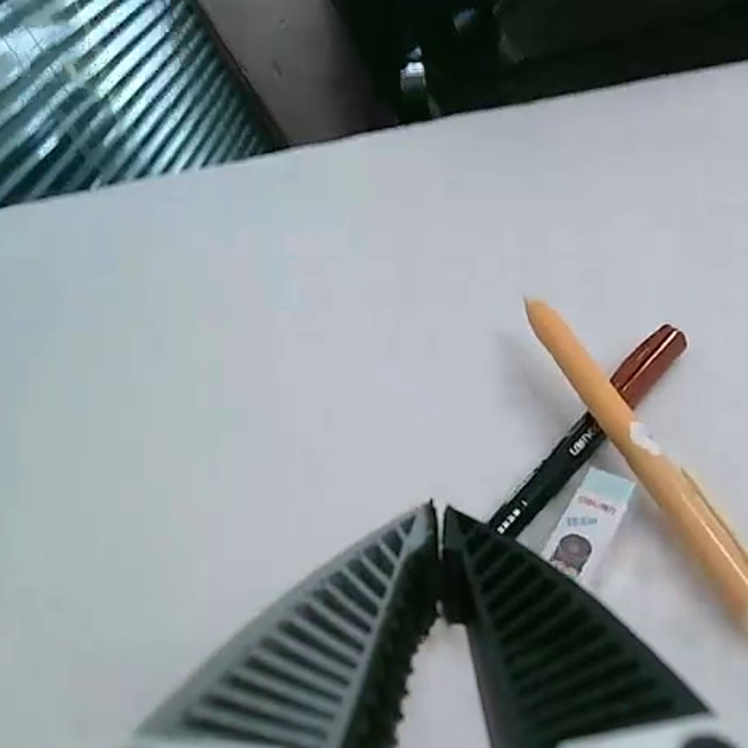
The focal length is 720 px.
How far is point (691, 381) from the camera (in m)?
0.219
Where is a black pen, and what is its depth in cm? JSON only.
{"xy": [645, 366], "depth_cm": 21.1}
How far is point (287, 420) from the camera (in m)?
0.242
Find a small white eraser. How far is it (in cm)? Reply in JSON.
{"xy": [581, 538], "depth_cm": 18.2}
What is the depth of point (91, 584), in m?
0.220
